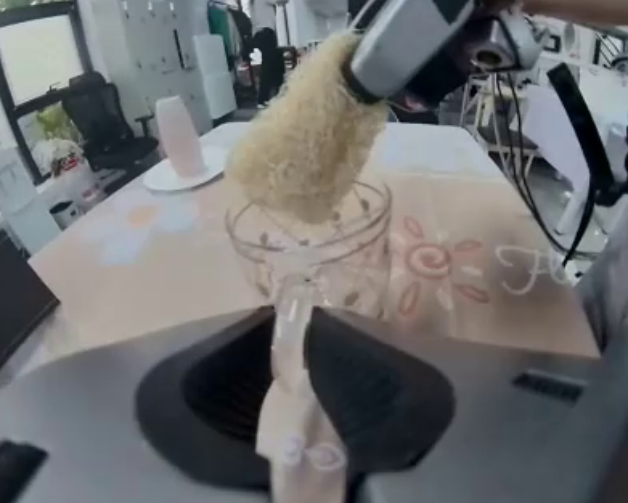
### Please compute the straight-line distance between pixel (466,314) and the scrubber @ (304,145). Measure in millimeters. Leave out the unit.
174

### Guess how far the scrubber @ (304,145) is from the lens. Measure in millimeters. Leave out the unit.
87

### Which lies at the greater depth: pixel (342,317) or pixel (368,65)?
pixel (342,317)

